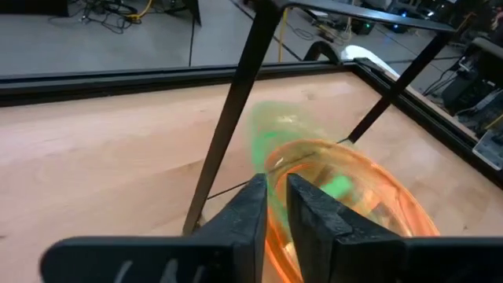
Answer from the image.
Would you need to slide right to line up with the green plate at pixel x=284, y=131? Answer yes or no. yes
Teleop check — nudging the hand 9.5 cm forward, would it still be short of the green plate at pixel x=284, y=131? Answer yes or no. yes
